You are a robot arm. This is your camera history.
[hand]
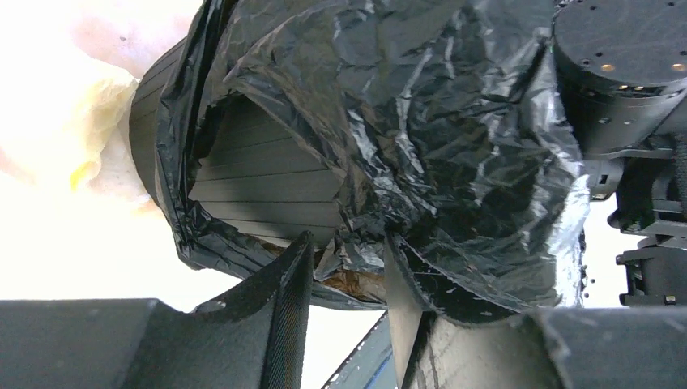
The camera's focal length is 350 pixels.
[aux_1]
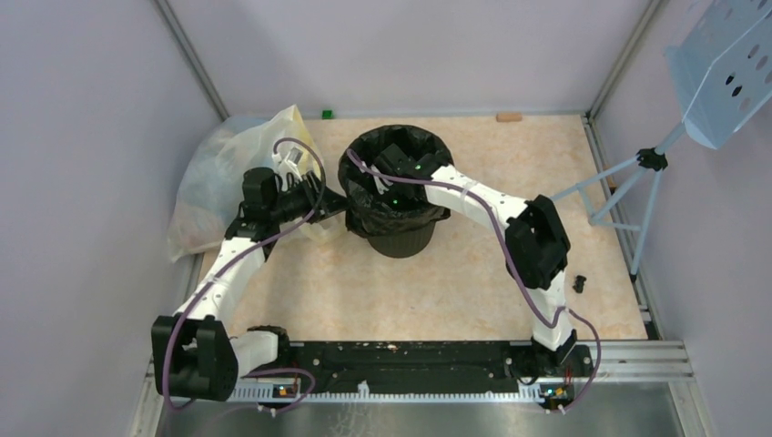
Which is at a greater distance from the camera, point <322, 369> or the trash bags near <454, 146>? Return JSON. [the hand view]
{"estimate": "point <322, 369>"}
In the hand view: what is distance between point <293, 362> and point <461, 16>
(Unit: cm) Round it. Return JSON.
{"estimate_cm": 10}
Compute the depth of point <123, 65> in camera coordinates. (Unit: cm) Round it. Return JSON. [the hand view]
{"estimate_cm": 26}
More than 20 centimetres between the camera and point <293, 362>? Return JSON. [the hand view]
{"estimate": false}
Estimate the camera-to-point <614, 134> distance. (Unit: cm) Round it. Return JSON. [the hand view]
{"estimate_cm": 15}
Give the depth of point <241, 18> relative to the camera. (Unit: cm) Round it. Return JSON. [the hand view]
{"estimate_cm": 13}
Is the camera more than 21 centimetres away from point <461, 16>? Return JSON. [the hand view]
{"estimate": false}
